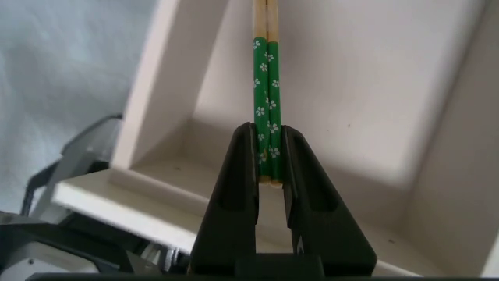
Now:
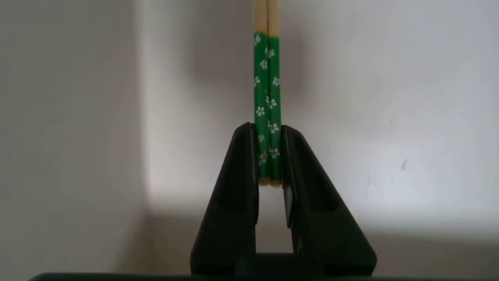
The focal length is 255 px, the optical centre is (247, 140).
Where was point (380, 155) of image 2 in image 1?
[336, 121]
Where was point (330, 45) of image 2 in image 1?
[323, 52]
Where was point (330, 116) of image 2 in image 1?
[313, 91]
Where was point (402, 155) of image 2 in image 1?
[348, 124]
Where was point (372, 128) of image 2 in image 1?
[335, 104]
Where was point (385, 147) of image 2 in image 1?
[340, 117]
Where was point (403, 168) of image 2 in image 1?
[347, 132]
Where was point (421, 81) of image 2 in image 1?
[367, 85]
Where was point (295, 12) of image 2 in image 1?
[309, 29]
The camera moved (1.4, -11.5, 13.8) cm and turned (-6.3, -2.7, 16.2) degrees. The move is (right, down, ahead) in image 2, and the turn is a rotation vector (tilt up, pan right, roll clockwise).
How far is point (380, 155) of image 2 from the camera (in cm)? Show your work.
Same point in image 1: (336, 121)
Lens distortion: small
With the camera's turn undone = (336, 121) rotated by (6.3, 2.7, -16.2) degrees = (338, 65)
Parallax in y = 65 - 155 = -90 px
Pixels from centre = 65 - 140 = -75 px
Depth = (focal length * move down - pixels from centre * move ahead) / parallax = (255 * (-11.5) - (-75) * 13.8) / (-90) = (-2932.5 - (-1035)) / (-90) = -1897.5 / (-90) = 21.1 cm
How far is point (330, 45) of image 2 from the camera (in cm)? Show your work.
Same point in image 1: (323, 52)
Lens distortion: small
With the camera's turn undone = (323, 52) rotated by (6.3, 2.7, -16.2) degrees = (307, -3)
Parallax in y = -3 - 45 = -48 px
Pixels from centre = -3 - 140 = -143 px
Depth = (focal length * move down - pixels from centre * move ahead) / parallax = (255 * (-11.5) - (-143) * 13.8) / (-48) = (-2932.5 - (-1973.4)) / (-48) = -959.1 / (-48) = 20.0 cm
